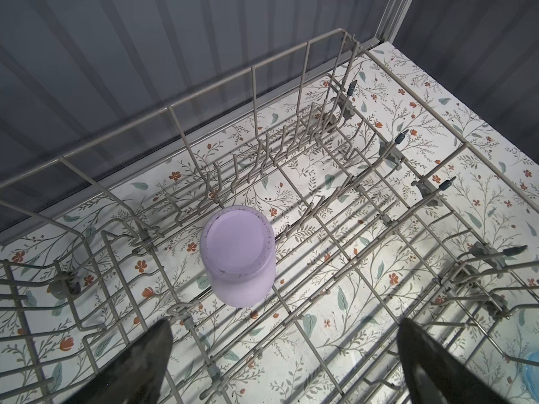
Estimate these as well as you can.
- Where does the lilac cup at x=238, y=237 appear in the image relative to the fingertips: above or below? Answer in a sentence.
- The lilac cup at x=238, y=237 appears above the fingertips in the image.
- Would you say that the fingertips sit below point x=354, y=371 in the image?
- No.
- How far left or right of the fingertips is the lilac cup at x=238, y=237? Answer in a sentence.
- It comes to 36 millimetres to the left.
